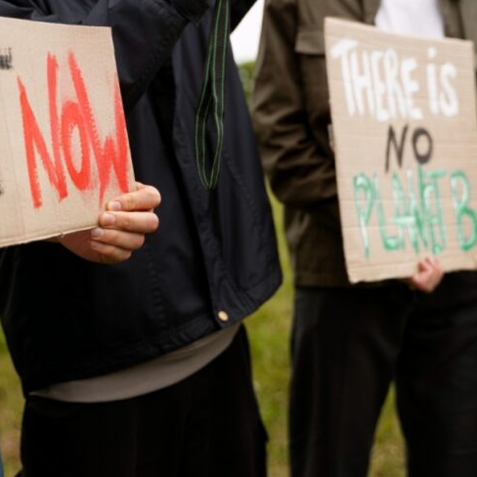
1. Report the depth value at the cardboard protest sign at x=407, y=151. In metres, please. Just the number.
2.37
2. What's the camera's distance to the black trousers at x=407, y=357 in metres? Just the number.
2.60
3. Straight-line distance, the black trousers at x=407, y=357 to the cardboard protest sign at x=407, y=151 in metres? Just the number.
0.47
